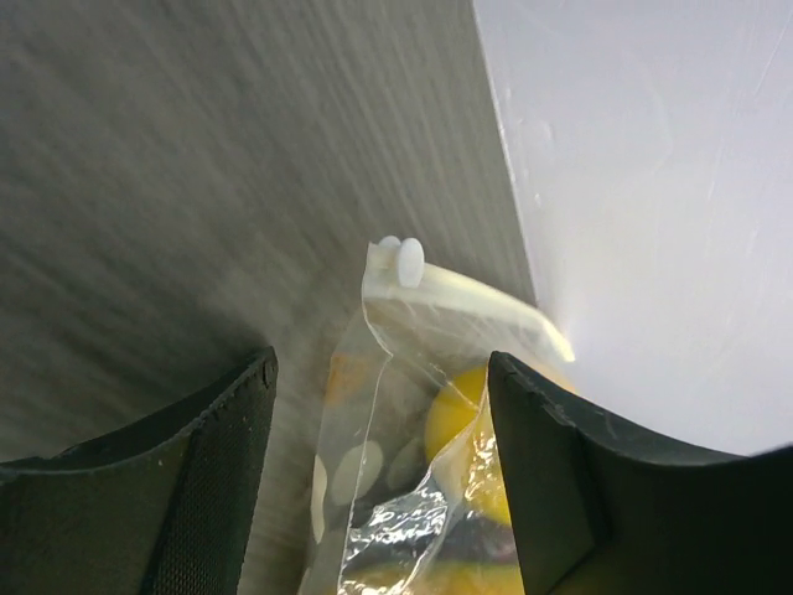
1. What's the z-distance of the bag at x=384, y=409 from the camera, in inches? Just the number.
8.1
